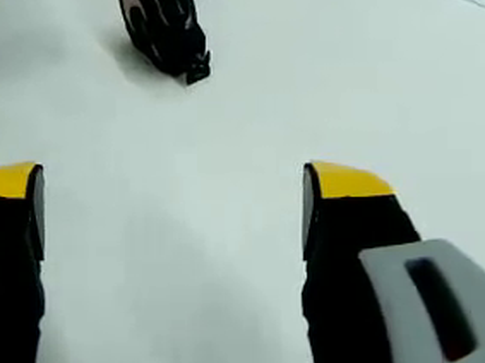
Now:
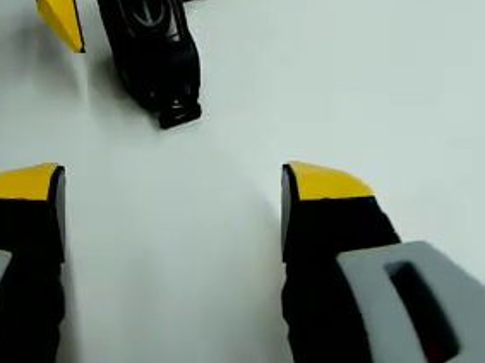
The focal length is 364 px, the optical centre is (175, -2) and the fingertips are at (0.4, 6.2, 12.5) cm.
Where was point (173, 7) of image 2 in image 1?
[190, 7]
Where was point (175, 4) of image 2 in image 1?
[191, 5]
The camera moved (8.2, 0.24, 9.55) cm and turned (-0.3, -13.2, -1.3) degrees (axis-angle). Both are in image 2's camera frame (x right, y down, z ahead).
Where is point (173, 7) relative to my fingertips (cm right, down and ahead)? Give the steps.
In image 1: (190, 7)
Lens distortion: small
Corrected for the turn = (190, 7) rotated by (0.3, 13.2, 1.3) degrees = (276, 7)
Disparity in x = 276 − 173 = 103 px
Pixels from centre = 276 − 175 = 101 px
Depth = (focal length × move right − pixels from centre × move ahead) / disparity = (364 × 8.2 − 101 × 9.55) / 103 = (2984.8 − 964.55) / 103 = 2020.25 / 103 = 19.6 cm
Right of the camera = (x − centre x) × depth / focal length = (173 − 175) × 19.6 / 364 = -0.1 cm
Down from the camera = (y − centre y) × depth / focal length = (7 − (-2)) × 19.6 / 364 = 0.5 cm
From the fingertips = (right, down, depth) − fingertips = (-0.1, 0.5, 19.6) − (0.4, 6.2, 12.5) = (-0.5, -5.7, 7.1) cm
Would the fingertips close on that exact spot? no
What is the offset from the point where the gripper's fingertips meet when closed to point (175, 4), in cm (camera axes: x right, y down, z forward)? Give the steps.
In image 1: (191, 5)
Lens distortion: small
Corrected for the turn = (191, 5) rotated by (0.3, 13.2, 1.3) degrees = (277, 5)
Disparity in x = 277 − 175 = 102 px
Pixels from centre = 277 − 175 = 102 px
Depth = (focal length × move right − pixels from centre × move ahead) / disparity = (364 × 8.2 − 102 × 9.55) / 102 = (2984.8 − 974.1) / 102 = 2010.7 / 102 = 19.7 cm
Right of the camera = (x − centre x) × depth / focal length = (175 − 175) × 19.7 / 364 = 0.0 cm
Down from the camera = (y − centre y) × depth / focal length = (4 − (-2)) × 19.7 / 364 = 0.3 cm
From the fingertips = (right, down, depth) − fingertips = (0.0, 0.3, 19.7) − (0.4, 6.2, 12.5) = (-0.4, -5.9, 7.2) cm
Would the fingertips close on that exact spot? no
